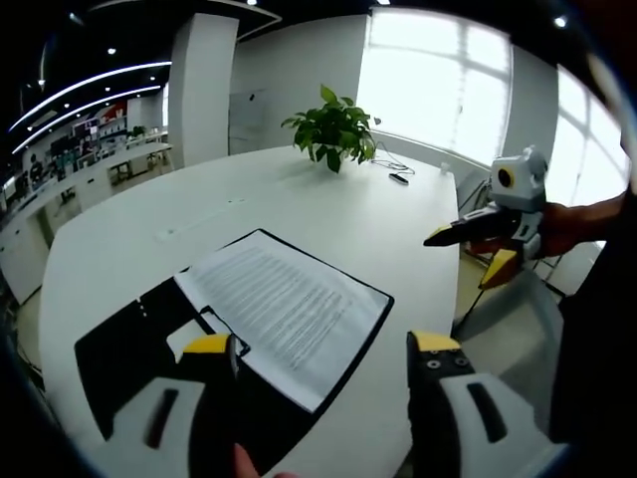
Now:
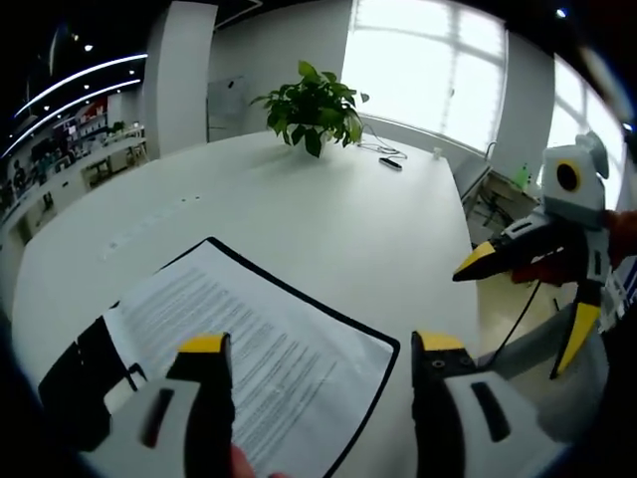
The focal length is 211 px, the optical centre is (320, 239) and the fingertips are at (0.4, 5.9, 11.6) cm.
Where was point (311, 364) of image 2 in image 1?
[336, 300]
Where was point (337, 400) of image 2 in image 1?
[353, 321]
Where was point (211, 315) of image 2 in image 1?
[269, 273]
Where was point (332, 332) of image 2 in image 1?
[350, 285]
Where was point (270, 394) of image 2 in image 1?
[311, 316]
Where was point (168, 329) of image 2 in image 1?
[238, 282]
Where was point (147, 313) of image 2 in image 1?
[219, 272]
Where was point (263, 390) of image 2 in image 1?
[307, 314]
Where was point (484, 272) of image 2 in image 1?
[446, 241]
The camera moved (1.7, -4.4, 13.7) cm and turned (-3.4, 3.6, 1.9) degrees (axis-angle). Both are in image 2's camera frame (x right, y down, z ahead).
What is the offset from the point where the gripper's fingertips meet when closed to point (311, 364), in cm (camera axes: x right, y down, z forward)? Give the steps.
Same point in image 1: (336, 300)
Lens distortion: too large to triangulate
Depth by eye ~ 17.1 cm
Right of the camera ~ -0.9 cm
Down from the camera ~ 11.6 cm
From the fingertips = (right, down, depth) - fingertips = (-0.9, 11.6, 17.1) - (0.4, 5.9, 11.6) = (-1.3, 5.7, 5.5) cm
If I closed now, would that point be between the fingertips? no
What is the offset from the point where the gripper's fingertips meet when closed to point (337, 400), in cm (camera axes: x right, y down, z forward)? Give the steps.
Same point in image 1: (353, 321)
Lens distortion: too large to triangulate
Depth by eye ~ 14.1 cm
Right of the camera ~ 1.5 cm
Down from the camera ~ 13.9 cm
From the fingertips = (right, down, depth) - fingertips = (1.5, 13.9, 14.1) - (0.4, 5.9, 11.6) = (1.1, 8.0, 2.5) cm
If I closed now, would that point be between the fingertips? no
